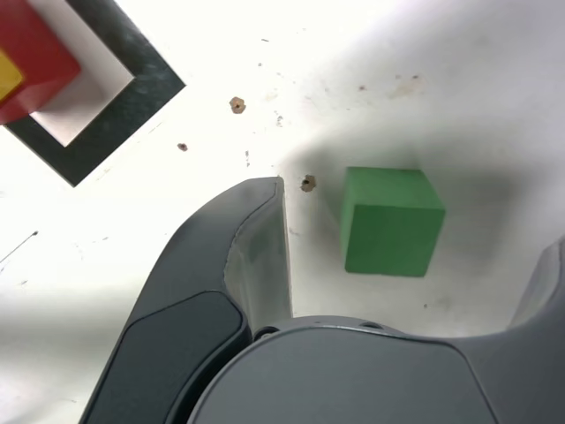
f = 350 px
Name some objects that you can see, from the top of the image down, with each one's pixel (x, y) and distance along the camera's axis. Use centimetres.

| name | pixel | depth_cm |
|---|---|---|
| red block | [46, 65] | 14.7 |
| black square frame | [154, 83] | 16.9 |
| green cube | [392, 220] | 15.3 |

